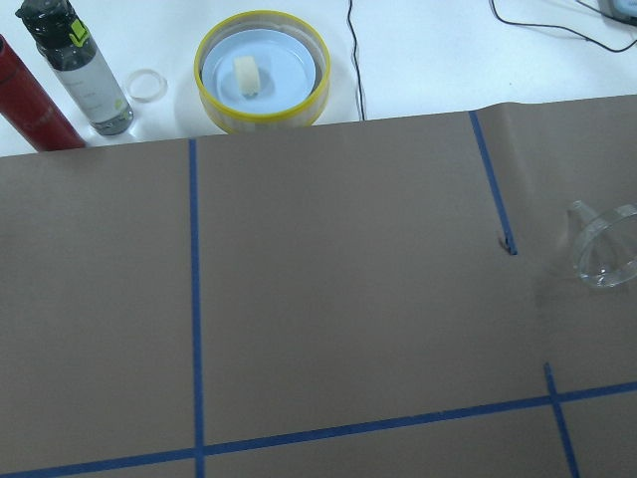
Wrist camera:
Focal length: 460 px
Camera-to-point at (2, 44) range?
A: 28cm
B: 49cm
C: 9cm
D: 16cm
B
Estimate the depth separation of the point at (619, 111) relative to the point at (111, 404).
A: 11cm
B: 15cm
B
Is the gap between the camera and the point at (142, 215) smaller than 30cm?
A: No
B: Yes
A
